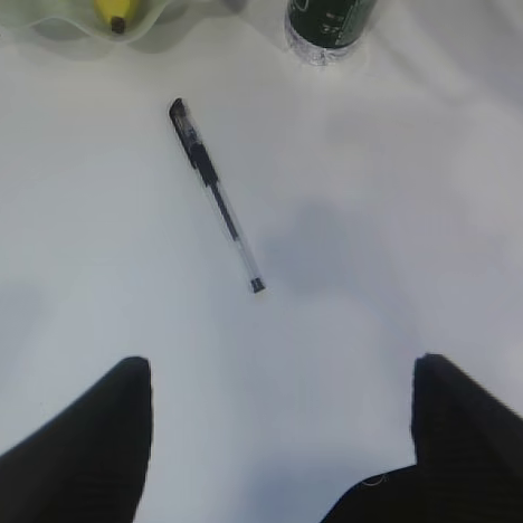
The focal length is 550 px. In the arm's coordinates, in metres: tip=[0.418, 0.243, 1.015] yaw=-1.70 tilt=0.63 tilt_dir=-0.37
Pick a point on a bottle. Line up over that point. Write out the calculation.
Bottle: pixel (323, 28)
Where the gripper would land: (213, 389)
Gap right in the picture: about 0.065 m
Gap up in the picture: about 0.242 m
Picture right, in the arm's axes = (cos(yaw), sin(yaw)) = (cos(-1.70), sin(-1.70)) = (-0.129, -0.992)
Picture up, in the arm's axes = (-sin(yaw), cos(yaw)) = (0.992, -0.129)
Move = gap right * picture right + gap up * picture up = 0.065 * (-0.129, -0.992) + 0.242 * (0.992, -0.129) = (0.232, -0.096) m
New position = tip + move = (0.418, 0.243) + (0.232, -0.096) = (0.650, 0.147) m
Distance to move = sqrt(0.232^2 + (-0.096)^2) = 0.251 m
Lined up before the move (within 0.02 m)? 0.251 >= 0.02, so no
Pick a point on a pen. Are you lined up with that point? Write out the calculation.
Pen: pixel (195, 148)
Where the gripper would land: (213, 389)
Gap right in the picture: about -0.018 m
Gap up in the picture: about 0.165 m
Picture right, in the arm's axes = (cos(yaw), sin(yaw)) = (cos(-1.70), sin(-1.70)) = (-0.129, -0.992)
Picture up, in the arm's axes = (-sin(yaw), cos(yaw)) = (0.992, -0.129)
Move = gap right * picture right + gap up * picture up = -0.018 * (-0.129, -0.992) + 0.165 * (0.992, -0.129) = (0.166, -0.003) m
New position = tip + move = (0.418, 0.243) + (0.166, -0.003) = (0.584, 0.240) m
Distance to move = sqrt(0.166^2 + (-0.003)^2) = 0.166 m
Lined up (within 0.02 m)? 0.166 >= 0.02, so no
